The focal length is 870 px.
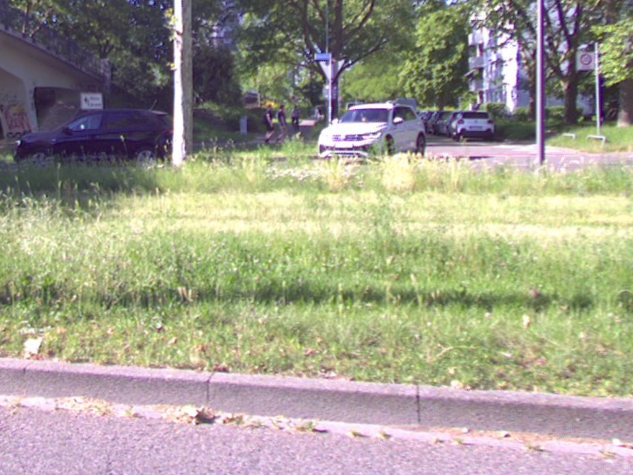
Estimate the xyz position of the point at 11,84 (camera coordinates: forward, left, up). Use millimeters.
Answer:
(38814, 14233, 6866)

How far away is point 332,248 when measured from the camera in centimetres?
748

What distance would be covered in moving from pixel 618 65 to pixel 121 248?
34496mm

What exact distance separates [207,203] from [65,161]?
19.4 ft

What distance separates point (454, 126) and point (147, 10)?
29.7 meters

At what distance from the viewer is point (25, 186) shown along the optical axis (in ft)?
49.1

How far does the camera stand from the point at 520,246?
7831 millimetres

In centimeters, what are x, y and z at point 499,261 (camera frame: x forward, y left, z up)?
(721, -136, -16)

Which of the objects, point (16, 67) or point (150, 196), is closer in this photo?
point (150, 196)

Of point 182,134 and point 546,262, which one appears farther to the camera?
point 182,134

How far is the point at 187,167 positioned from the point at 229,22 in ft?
130

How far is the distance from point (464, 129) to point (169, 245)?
37.1 m

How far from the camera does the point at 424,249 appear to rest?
297 inches

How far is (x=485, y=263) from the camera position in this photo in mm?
7171

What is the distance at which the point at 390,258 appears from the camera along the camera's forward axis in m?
7.28

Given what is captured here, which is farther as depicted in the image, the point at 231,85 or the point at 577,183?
the point at 231,85

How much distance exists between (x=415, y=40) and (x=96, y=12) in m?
32.5

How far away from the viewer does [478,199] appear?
13.2 m

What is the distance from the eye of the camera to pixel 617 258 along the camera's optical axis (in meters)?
7.36

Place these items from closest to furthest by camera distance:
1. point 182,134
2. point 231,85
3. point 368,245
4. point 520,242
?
point 368,245 < point 520,242 < point 182,134 < point 231,85

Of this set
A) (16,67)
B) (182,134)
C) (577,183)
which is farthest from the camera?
(16,67)

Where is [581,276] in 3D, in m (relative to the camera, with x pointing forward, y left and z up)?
(6.82, -1.83, -0.24)

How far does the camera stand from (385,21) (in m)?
75.9
